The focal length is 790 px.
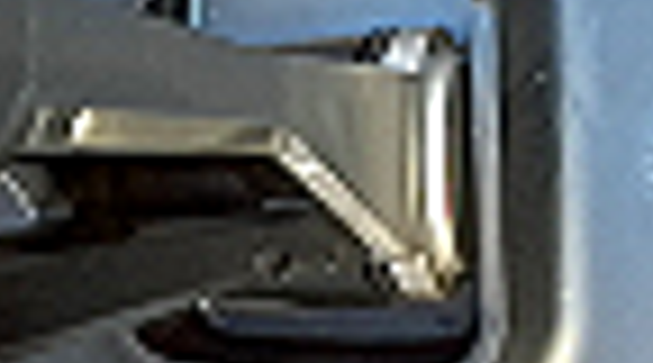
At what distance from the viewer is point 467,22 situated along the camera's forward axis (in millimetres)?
431

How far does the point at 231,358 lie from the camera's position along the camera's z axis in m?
0.45

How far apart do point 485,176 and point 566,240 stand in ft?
0.17

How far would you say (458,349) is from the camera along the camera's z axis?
0.41m

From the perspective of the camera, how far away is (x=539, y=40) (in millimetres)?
395

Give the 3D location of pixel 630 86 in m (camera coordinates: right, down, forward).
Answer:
(0.141, -0.044, 0.380)

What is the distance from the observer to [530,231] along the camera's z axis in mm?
394

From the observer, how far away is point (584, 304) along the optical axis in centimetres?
38.5

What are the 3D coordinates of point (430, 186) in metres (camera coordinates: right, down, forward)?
(0.045, 0.002, 0.346)

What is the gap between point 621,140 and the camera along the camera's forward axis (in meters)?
0.38

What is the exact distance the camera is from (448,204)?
356mm

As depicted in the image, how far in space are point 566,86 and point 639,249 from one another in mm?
85

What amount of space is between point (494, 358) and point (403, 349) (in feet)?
0.18

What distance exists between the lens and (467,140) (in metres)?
0.38

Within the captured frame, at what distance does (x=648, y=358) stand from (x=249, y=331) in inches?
8.54

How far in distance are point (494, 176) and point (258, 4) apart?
0.611ft

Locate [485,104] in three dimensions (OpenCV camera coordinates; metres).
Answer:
(0.076, -0.037, 0.387)
